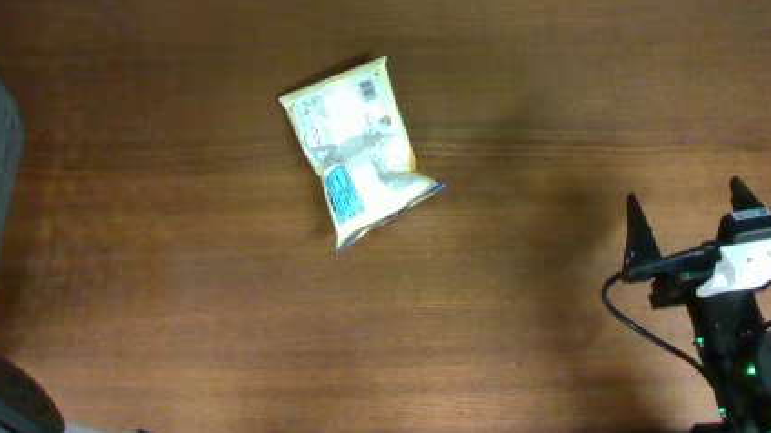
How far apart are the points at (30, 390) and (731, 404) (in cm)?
51.7
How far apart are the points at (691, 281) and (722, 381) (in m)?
0.08
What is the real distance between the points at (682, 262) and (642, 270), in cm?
3.4
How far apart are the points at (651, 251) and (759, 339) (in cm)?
12.3
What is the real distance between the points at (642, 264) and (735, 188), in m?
0.13
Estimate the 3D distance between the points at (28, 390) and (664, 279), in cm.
48.9
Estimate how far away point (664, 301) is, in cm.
72.7
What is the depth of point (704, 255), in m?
0.70
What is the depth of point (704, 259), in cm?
70.3
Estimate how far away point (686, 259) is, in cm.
70.3
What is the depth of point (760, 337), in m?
0.61
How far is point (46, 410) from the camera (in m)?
0.48
